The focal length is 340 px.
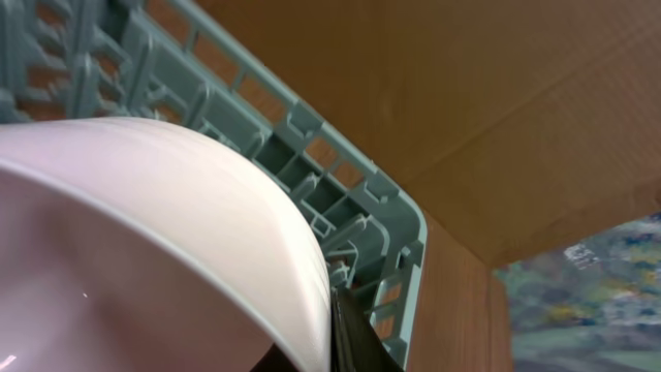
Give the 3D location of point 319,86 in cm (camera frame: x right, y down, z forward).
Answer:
(-1.1, -13.1, 44.6)

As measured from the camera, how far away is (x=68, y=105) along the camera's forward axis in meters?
0.228

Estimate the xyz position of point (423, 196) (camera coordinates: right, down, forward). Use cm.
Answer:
(14.1, 1.8, 48.9)

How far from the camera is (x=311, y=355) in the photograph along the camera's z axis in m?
0.061

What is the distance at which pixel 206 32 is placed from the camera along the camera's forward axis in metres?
0.295

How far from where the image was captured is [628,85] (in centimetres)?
33.8

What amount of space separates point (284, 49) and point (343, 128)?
130 millimetres

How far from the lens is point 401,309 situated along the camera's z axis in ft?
0.775

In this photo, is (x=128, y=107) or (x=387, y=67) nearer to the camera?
(x=128, y=107)

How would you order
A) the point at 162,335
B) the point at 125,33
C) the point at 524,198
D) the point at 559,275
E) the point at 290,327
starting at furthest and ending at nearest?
the point at 559,275 > the point at 524,198 > the point at 125,33 > the point at 162,335 > the point at 290,327

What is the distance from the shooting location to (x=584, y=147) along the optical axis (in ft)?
1.256

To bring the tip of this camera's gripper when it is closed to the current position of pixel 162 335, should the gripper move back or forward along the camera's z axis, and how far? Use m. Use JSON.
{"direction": "forward", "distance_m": 0.039}

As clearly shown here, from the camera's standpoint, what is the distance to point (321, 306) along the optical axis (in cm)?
7.7

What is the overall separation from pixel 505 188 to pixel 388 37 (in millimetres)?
247

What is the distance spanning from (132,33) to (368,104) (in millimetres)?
273

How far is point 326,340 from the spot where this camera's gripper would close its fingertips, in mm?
24

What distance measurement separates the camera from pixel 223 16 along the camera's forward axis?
0.434 metres

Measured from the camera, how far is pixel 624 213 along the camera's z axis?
40.8cm

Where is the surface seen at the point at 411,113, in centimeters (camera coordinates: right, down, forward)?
(10.7, -9.1, 42.7)

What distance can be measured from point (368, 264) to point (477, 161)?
225 millimetres

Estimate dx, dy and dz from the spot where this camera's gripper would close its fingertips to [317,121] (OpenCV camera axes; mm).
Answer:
(-8, -89, 195)

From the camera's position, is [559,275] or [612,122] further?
[559,275]

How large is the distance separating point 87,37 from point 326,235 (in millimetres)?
256

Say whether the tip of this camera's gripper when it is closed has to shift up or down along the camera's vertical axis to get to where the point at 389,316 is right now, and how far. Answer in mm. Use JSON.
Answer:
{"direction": "down", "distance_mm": 61}

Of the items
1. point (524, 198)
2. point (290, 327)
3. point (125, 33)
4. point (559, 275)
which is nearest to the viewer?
point (290, 327)

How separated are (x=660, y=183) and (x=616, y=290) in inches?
7.19

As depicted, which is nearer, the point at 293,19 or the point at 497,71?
the point at 497,71
